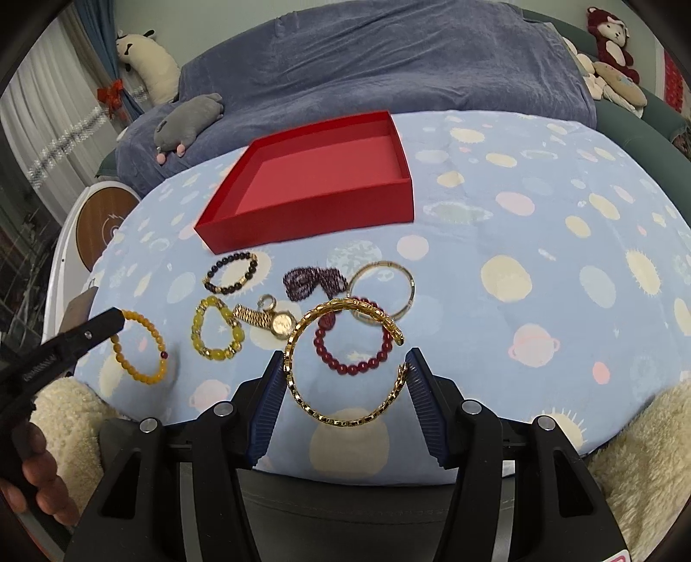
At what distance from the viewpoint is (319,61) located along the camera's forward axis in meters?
0.912

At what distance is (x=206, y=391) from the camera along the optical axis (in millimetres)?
194

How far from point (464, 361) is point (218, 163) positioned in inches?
24.64

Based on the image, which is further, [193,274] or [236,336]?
[193,274]

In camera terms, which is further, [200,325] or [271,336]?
[200,325]

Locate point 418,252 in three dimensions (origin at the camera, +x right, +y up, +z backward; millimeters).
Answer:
(64, 35, -232)

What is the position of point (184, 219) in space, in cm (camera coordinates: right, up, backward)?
(-28.3, 12.5, -39.2)

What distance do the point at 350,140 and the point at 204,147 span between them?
0.863m

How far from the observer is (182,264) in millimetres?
311

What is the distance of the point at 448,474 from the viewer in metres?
0.127

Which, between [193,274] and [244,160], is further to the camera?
[244,160]

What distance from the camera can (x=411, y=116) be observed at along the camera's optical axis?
1.442 ft

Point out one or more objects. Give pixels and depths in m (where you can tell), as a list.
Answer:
- orange bead bracelet (141,345)
- red bead bracelet (355,341)
- gold chain bracelet (341,359)
- watch (269,320): 0.217 m
- red box (301,212): 0.248 m

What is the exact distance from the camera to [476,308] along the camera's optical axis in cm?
18.7

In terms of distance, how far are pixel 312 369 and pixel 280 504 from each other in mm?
104

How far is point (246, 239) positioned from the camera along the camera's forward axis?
27.9 cm

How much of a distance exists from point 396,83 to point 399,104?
0.460ft

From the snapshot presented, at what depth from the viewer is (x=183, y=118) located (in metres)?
0.879
